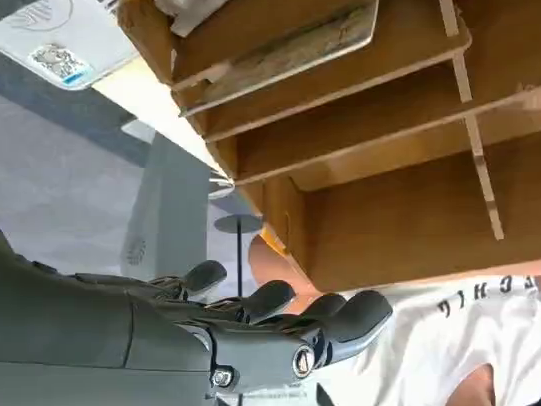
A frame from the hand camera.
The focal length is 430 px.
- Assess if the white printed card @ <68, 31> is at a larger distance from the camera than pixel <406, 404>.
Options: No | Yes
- No
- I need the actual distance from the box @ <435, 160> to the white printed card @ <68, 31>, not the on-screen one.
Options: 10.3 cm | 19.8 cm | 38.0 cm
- 19.8 cm
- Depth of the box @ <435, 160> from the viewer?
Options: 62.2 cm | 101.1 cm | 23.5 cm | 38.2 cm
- 23.5 cm
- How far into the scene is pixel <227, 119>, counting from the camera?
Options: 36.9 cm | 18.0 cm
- 18.0 cm
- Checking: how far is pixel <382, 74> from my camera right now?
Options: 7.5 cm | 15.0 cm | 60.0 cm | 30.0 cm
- 15.0 cm
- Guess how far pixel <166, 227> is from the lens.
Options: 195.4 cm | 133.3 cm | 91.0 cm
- 133.3 cm
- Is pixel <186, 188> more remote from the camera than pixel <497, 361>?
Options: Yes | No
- Yes
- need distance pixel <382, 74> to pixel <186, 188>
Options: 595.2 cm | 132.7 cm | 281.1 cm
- 132.7 cm
